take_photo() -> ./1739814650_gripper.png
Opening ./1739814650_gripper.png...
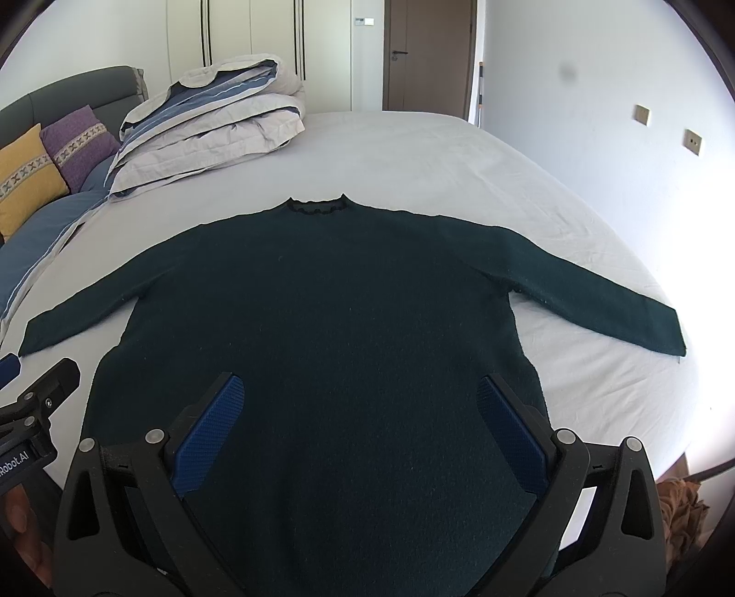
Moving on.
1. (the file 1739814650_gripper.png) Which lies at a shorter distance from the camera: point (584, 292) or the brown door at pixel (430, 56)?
point (584, 292)
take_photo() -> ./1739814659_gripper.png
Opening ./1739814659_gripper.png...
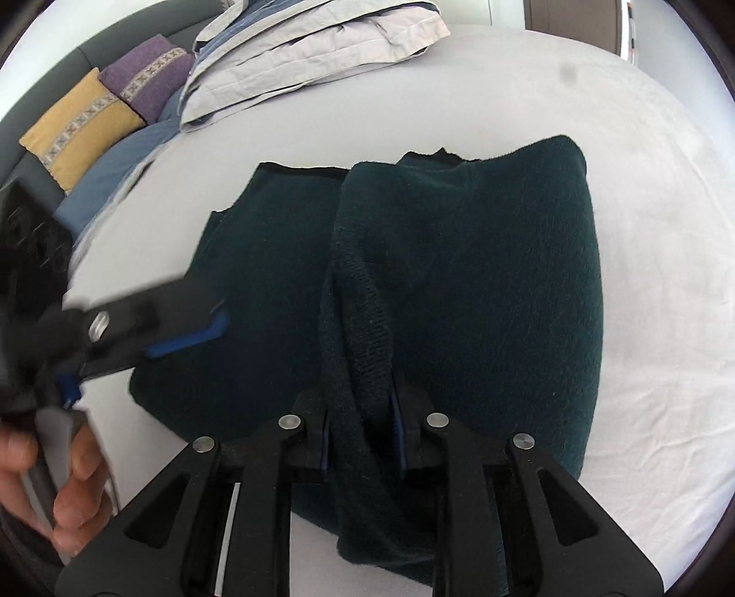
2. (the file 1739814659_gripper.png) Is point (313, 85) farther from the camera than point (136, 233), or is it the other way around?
point (313, 85)
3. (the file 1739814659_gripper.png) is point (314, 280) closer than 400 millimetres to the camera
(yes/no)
yes
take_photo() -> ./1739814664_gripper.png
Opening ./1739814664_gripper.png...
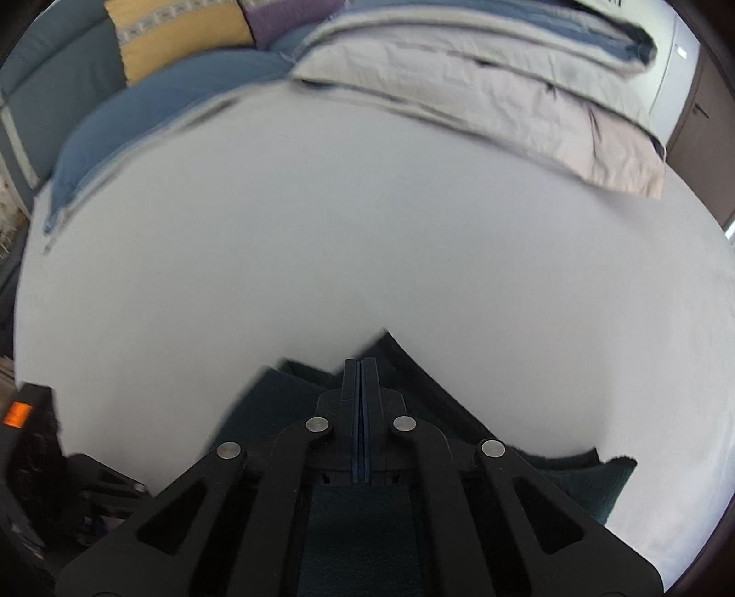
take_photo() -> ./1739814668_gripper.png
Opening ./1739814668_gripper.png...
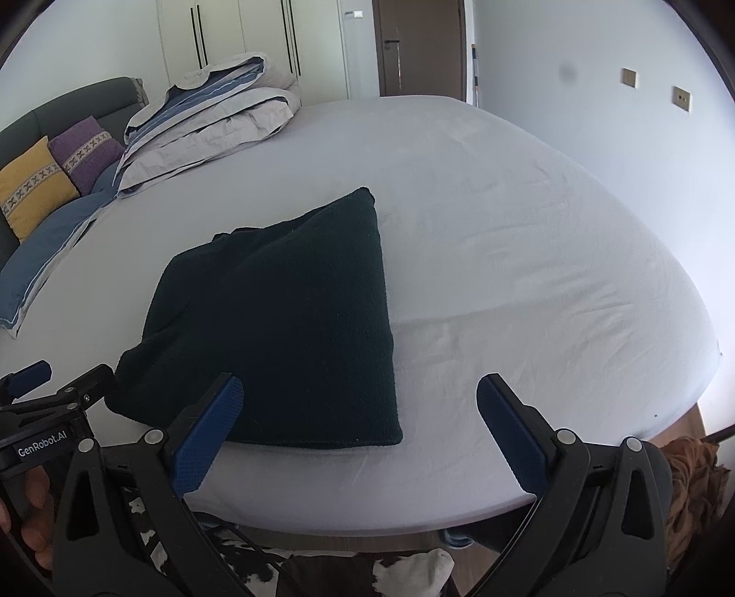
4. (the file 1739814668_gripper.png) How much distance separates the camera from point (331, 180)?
approximately 578 millimetres
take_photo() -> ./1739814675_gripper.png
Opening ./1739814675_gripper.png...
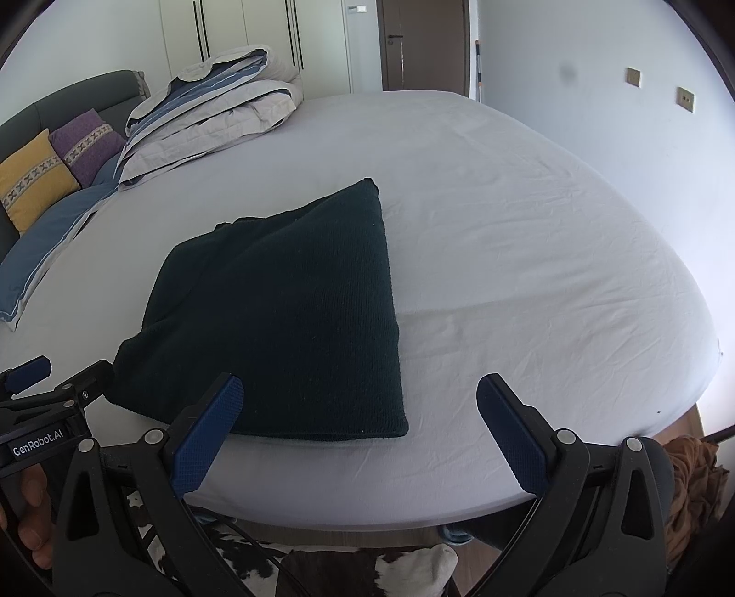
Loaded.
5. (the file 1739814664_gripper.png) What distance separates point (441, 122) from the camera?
approximately 456 millimetres
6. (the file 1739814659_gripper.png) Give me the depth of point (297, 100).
approximately 486 millimetres
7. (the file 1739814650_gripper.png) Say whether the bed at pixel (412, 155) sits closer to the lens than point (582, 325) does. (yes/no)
no
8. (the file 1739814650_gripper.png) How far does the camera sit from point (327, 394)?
approximately 250 millimetres
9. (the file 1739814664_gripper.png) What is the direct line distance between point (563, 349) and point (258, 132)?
approximately 589 millimetres
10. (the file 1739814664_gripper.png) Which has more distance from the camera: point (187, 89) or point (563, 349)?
point (187, 89)
